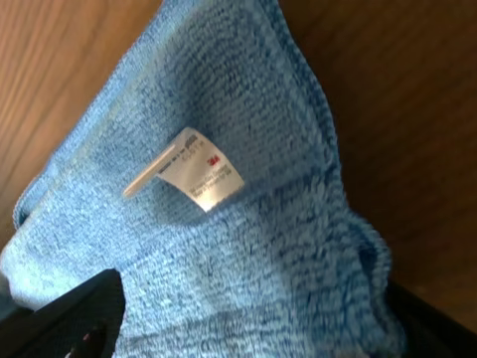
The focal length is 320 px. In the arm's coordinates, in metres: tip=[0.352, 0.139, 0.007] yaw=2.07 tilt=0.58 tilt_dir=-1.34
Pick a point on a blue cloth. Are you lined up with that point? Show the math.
Blue cloth: at (254, 276)
Where the gripper would land: (257, 280)
Gap right in the image ≈ -0.002 m
Gap up in the image ≈ 0.001 m
Image right, in the arm's axes = (cos(yaw), sin(yaw)) = (cos(2.07), sin(2.07)) = (-0.479, 0.878)
Image up, in the arm's axes = (-sin(yaw), cos(yaw)) = (-0.878, -0.479)
Move = gap right * image right + gap up * image up = -0.002 * (-0.479, 0.878) + 0.001 * (-0.878, -0.479) = (0.000, -0.002) m
Goal = tip + move = (0.352, 0.139) + (0.000, -0.002) = (0.352, 0.137) m
Length of the move = sqrt(0.000^2 + (-0.002)^2) = 0.002 m
Lined up (within 0.02 m)? 0.002 < 0.02, so yes
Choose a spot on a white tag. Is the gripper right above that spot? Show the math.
White tag: at (192, 165)
Where the gripper would land: (257, 280)
Gap right in the image ≈ -0.026 m
Gap up in the image ≈ 0.034 m
Image right, in the arm's axes = (cos(yaw), sin(yaw)) = (cos(2.07), sin(2.07)) = (-0.479, 0.878)
Image up, in the arm's axes = (-sin(yaw), cos(yaw)) = (-0.878, -0.479)
Move = gap right * image right + gap up * image up = -0.026 * (-0.479, 0.878) + 0.034 * (-0.878, -0.479) = (-0.017, -0.039) m
Goal = tip + move = (0.352, 0.139) + (-0.017, -0.039) = (0.335, 0.100) m
Length of the move = sqrt((-0.017)^2 + (-0.039)^2) = 0.043 m
Lined up (within 0.02 m)? 0.043 >= 0.02, so no
